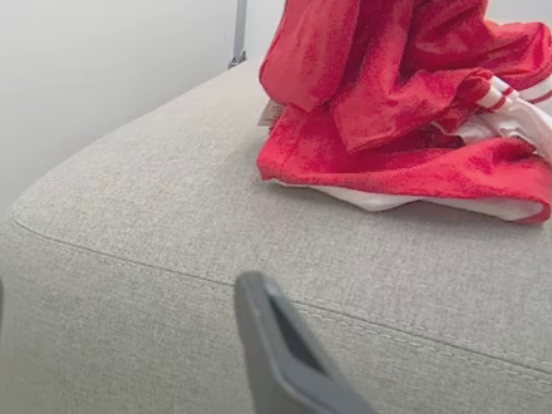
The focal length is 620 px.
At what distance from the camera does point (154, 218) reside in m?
0.376

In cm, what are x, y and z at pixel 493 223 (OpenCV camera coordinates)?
(11.5, 1.0, 36.5)

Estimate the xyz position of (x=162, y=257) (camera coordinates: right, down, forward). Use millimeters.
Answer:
(-65, 29, 354)

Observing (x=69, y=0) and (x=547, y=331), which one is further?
(x=69, y=0)

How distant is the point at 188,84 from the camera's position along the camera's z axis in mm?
1317

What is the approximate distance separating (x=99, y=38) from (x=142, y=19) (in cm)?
14.3

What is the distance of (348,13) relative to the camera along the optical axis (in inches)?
13.27

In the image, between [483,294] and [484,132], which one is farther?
[484,132]

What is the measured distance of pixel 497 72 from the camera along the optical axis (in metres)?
0.398

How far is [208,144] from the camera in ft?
1.503

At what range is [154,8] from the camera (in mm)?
1099

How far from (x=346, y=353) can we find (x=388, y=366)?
0.065 feet

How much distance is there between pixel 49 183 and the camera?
433 mm

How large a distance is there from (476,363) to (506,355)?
1.3 centimetres

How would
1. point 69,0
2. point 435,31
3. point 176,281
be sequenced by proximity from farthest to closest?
point 69,0
point 435,31
point 176,281

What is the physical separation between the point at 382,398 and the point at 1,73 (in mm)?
639

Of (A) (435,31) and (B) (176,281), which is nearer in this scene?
(B) (176,281)

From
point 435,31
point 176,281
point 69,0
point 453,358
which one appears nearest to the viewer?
point 453,358

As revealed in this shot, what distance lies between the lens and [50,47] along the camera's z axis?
82.5 centimetres

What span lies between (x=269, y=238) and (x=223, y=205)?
1.69 inches

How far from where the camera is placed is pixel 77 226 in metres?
0.379

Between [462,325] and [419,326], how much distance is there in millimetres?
19

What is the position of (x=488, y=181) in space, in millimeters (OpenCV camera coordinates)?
(110, -13, 356)
